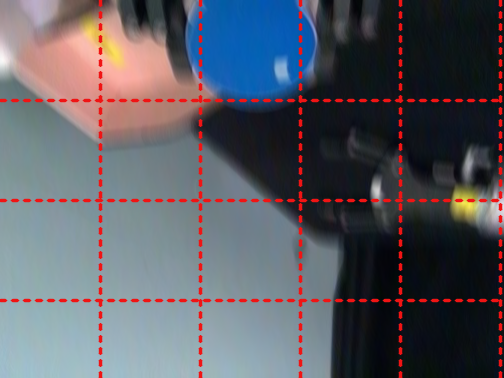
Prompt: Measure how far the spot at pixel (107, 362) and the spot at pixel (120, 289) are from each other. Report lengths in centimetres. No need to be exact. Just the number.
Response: 8

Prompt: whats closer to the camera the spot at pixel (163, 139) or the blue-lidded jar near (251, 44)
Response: blue-lidded jar near (251, 44)

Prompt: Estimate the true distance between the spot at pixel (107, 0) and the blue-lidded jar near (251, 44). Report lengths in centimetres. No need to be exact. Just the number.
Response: 15

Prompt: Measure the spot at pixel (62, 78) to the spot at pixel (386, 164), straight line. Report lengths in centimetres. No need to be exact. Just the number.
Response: 28

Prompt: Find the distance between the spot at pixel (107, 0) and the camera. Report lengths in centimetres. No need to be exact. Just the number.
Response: 24

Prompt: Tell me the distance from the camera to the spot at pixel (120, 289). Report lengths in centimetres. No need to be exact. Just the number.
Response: 45

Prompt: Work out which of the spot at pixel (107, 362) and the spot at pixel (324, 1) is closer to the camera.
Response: spot at pixel (324, 1)

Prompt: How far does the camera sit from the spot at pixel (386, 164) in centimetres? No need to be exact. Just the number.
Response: 34

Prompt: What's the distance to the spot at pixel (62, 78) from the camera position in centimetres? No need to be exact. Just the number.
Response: 33

